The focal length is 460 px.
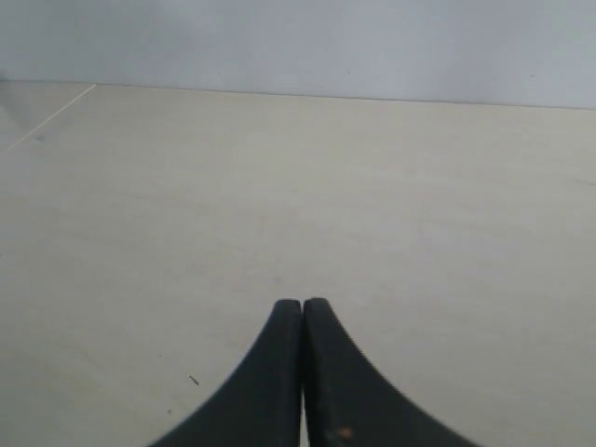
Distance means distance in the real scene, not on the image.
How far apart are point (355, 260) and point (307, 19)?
373mm

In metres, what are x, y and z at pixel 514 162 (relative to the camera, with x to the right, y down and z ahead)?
(0.252, -0.050, 0.535)

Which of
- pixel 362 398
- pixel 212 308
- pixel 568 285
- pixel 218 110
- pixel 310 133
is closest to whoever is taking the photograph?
pixel 362 398

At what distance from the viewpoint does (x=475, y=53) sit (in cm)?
58.8

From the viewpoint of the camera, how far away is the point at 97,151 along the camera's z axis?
0.771 meters

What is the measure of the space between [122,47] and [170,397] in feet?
2.247

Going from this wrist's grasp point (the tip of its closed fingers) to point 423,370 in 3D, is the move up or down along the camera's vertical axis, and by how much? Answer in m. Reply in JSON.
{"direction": "down", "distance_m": 0.102}

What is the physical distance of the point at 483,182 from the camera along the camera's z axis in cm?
52.2

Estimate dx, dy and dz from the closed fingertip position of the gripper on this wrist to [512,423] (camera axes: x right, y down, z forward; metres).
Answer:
(0.156, 0.126, 0.218)

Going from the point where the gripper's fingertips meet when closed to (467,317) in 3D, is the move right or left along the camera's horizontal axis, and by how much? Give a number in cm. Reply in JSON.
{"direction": "right", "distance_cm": 14.9}

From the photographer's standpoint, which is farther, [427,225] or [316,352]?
[427,225]

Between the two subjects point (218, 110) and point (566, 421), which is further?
point (218, 110)

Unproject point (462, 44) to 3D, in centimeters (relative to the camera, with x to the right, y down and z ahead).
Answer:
(21.0, -20.4, 58.6)

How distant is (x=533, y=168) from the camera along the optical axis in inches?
20.50

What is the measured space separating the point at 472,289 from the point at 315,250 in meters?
0.165

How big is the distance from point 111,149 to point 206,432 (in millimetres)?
772

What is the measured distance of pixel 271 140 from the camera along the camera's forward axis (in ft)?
2.247

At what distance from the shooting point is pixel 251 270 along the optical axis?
505 millimetres

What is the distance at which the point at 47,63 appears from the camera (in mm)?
1011

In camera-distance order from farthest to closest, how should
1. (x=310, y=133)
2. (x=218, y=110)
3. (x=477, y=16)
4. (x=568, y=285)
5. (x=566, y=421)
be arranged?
(x=218, y=110) > (x=310, y=133) > (x=477, y=16) > (x=568, y=285) > (x=566, y=421)

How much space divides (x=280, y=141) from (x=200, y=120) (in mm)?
179

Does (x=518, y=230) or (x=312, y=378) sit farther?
(x=518, y=230)

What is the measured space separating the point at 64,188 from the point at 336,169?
0.422 metres

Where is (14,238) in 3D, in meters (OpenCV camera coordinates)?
(-0.390, 0.046, 0.640)

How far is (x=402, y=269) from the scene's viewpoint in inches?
18.08

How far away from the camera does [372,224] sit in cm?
51.2

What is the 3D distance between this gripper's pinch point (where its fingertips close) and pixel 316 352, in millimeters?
30
